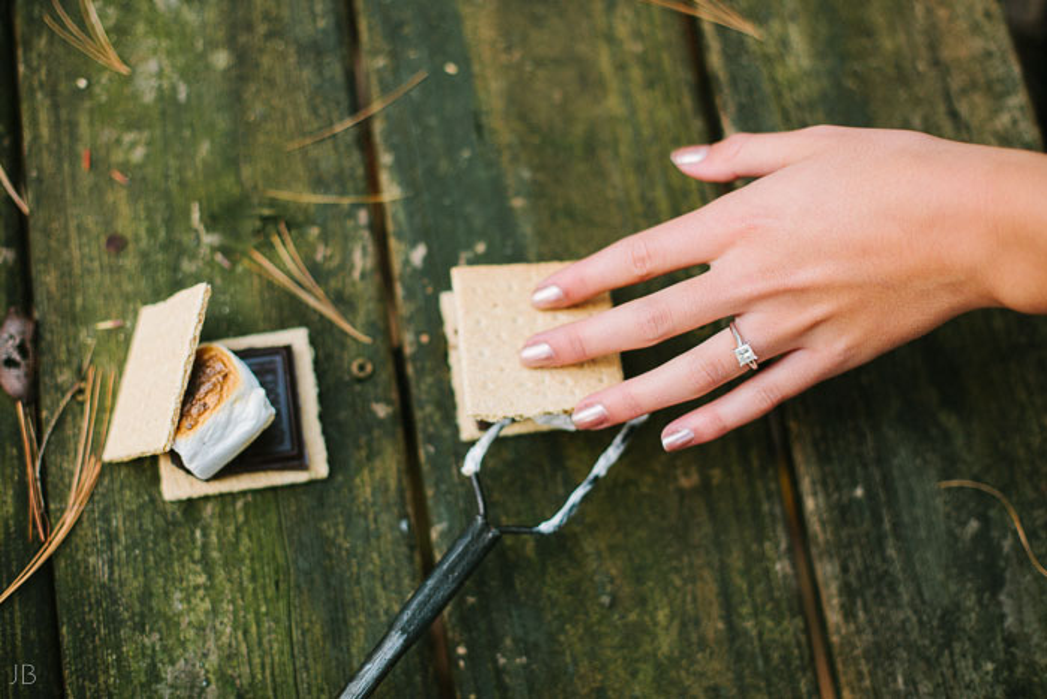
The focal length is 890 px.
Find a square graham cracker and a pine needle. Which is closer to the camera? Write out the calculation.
Square graham cracker: at (503, 342), depth ≈ 34.6 cm
Pine needle: at (359, 114), depth ≈ 38.8 cm
Depths: 34.6 < 38.8
Closer to the camera: square graham cracker
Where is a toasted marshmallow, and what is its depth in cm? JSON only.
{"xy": [219, 412], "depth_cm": 32.2}
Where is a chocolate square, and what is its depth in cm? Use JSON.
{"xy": [283, 424], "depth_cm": 34.8}
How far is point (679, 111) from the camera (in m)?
0.400
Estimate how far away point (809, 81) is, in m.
0.405
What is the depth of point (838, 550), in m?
0.374
